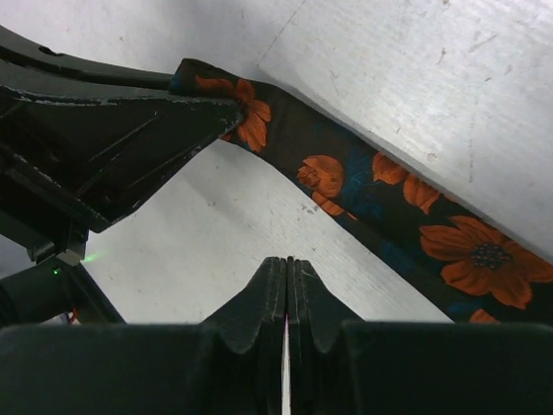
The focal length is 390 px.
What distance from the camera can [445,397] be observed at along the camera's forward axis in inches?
1.12

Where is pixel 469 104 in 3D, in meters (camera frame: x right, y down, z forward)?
(0.070, -0.037, 0.136)

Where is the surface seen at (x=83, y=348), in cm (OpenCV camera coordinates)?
(-1.6, 1.1, 3.2)

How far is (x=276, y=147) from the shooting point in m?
0.19

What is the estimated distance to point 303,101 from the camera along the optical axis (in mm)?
182

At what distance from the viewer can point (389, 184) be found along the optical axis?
0.16 m

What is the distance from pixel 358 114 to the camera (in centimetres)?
16.6

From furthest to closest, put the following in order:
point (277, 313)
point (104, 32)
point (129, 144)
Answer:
point (104, 32)
point (129, 144)
point (277, 313)

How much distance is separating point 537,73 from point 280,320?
11.3 centimetres

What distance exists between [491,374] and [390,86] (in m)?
0.14

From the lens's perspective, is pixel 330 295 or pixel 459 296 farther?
pixel 459 296

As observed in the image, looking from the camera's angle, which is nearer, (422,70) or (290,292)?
(290,292)

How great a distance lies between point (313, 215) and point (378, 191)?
44 millimetres

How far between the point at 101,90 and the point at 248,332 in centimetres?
12.3

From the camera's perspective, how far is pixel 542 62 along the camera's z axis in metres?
0.12

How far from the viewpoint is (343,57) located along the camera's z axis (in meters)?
0.16

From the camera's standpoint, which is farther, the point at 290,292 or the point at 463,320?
the point at 463,320

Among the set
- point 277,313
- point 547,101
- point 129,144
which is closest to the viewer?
point 277,313

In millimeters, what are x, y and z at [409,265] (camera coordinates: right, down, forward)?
(57, 25, 166)

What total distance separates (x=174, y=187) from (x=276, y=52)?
0.13 metres

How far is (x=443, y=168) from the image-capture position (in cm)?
14.9

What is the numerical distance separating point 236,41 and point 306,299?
15.0 centimetres

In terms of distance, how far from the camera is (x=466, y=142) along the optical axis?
14.1cm
